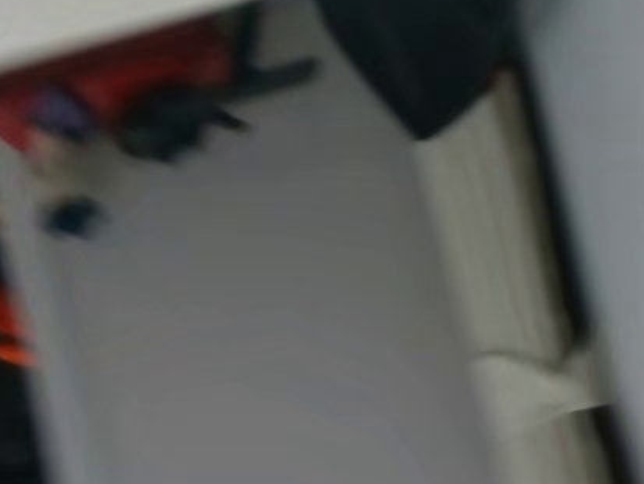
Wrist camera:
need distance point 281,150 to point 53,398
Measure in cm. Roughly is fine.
about 52 cm

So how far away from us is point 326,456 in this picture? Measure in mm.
about 1471 mm

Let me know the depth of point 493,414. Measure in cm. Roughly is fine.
about 126 cm

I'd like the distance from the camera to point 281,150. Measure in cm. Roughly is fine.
about 154 cm

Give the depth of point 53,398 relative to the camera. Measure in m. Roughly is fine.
about 1.50 m

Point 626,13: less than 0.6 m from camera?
no

